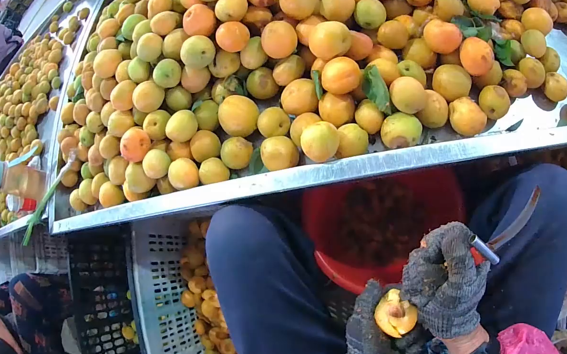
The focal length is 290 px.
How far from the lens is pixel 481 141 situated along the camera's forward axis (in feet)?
0.959

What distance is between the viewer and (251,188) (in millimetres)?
359

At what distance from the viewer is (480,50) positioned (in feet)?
0.937

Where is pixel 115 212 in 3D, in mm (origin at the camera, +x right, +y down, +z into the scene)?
(-296, 56, 449)

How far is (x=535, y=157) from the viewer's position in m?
0.506

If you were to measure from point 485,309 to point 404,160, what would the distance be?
0.220 m

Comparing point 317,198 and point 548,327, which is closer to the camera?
point 548,327

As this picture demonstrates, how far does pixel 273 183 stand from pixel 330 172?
0.070m

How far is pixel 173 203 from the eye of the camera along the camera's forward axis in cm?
39.6

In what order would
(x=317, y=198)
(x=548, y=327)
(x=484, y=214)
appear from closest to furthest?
1. (x=548, y=327)
2. (x=484, y=214)
3. (x=317, y=198)

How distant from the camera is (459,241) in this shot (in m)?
0.211

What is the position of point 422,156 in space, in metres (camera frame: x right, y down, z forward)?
(0.157, -0.024, 0.308)

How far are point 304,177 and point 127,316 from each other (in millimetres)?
981

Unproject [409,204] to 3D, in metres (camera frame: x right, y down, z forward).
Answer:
(0.324, 0.070, 0.711)

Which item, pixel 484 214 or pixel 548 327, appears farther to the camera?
pixel 484 214

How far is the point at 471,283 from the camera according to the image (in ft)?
0.674

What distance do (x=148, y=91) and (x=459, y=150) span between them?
430mm

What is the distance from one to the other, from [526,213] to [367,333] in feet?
0.668

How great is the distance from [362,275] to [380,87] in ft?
1.291

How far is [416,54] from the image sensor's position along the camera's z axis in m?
0.352

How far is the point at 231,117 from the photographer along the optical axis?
39.9cm

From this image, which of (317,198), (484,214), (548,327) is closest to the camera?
(548,327)
